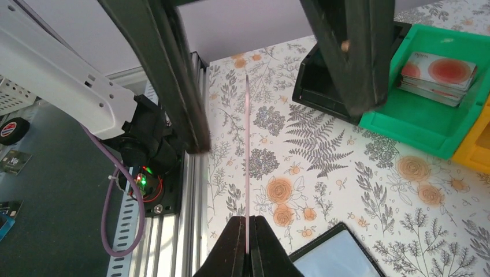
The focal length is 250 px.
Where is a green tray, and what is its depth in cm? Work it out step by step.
Location: (440, 126)
Edges: (408, 143), (458, 31)
Size in pixels = sqrt((458 - 408)^2 + (143 - 31)^2) = 123 px
Physical size ≈ 18.3 cm
Distance from the camera = focal length * physical size / size in pixels = 250 * 18.3 / 123 = 37.2 cm
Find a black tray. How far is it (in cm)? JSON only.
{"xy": [315, 94], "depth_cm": 41.3}
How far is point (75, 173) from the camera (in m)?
0.512
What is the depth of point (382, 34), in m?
0.066
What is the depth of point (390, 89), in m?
0.421
